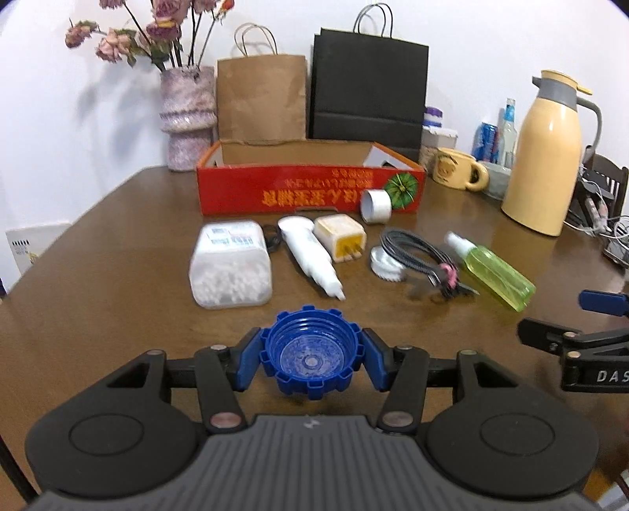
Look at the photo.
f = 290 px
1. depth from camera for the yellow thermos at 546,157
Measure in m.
0.372 metres
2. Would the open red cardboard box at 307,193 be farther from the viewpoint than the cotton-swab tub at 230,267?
yes
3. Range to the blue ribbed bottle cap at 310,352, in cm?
14.6 centimetres
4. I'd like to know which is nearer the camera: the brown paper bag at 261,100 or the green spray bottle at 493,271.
the green spray bottle
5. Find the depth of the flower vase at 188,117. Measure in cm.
53.1 centimetres
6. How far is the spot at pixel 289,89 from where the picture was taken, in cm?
58.2 centimetres
